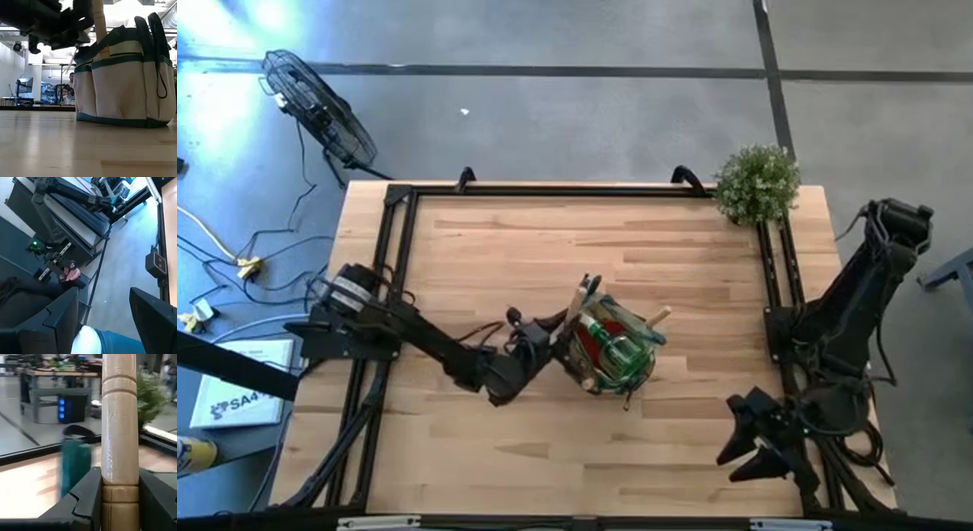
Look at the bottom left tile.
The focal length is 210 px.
The range from the camera to point (31,457) is 19.5 inches.
Along the optical axis, point (50,415) lies beyond point (160,530) by 147.3 inches.
Looking through the camera, point (101,482) is about 3.7 inches away.
